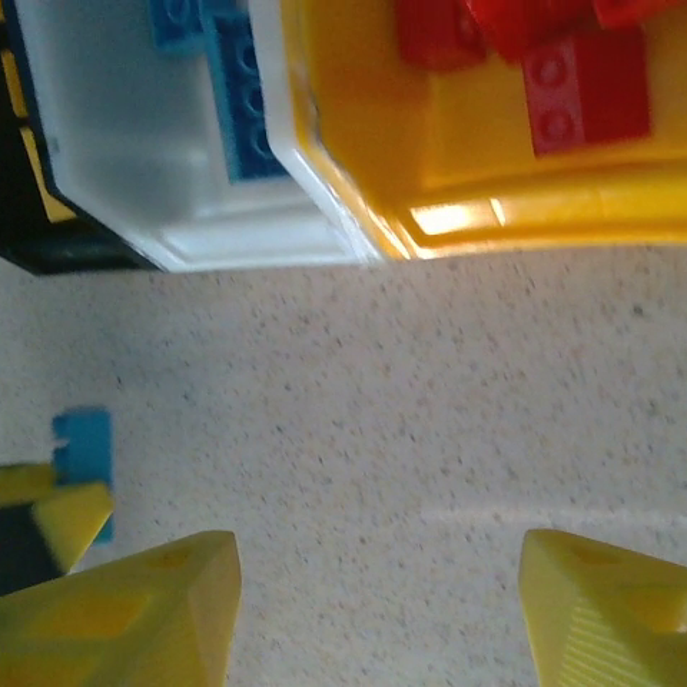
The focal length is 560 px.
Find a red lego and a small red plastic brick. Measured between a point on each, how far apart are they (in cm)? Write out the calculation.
Red lego: at (513, 25), depth ≈ 16.0 cm
Small red plastic brick: at (586, 79), depth ≈ 16.1 cm
Difference in the image plane ≈ 2.6 cm
Depth difference = 16.1 − 16.0 = 0.1 cm
Distance = √(difference in the image plane² + depth difference²) = √(2.6² + 0.1²) = 2.6 cm
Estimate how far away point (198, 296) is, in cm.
31.2
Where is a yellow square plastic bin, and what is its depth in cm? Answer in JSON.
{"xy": [420, 153], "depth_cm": 20.3}
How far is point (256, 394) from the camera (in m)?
0.309
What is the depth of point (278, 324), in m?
0.287
